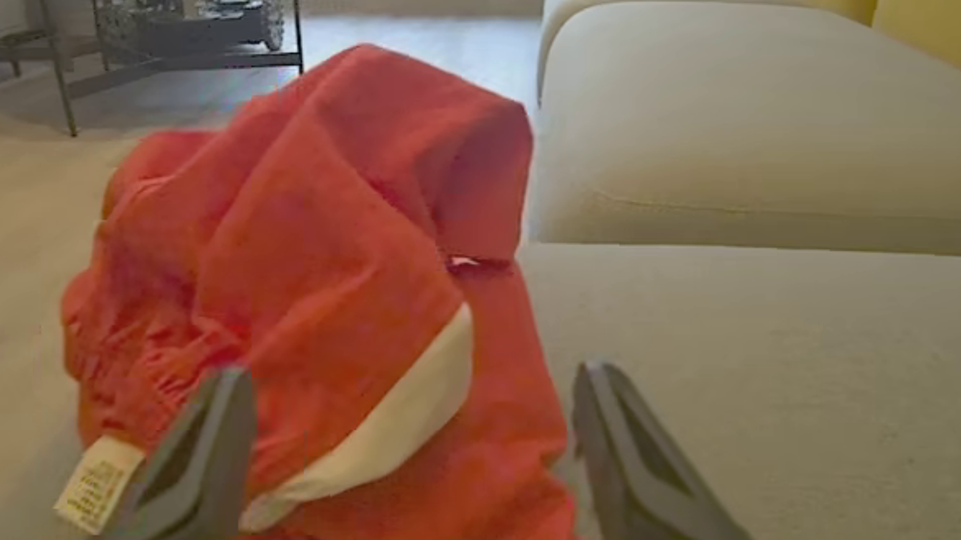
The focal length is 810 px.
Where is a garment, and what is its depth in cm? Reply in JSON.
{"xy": [344, 317], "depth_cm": 24.6}
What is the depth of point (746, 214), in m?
0.69
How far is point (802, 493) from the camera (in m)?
0.29
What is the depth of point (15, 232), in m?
1.47
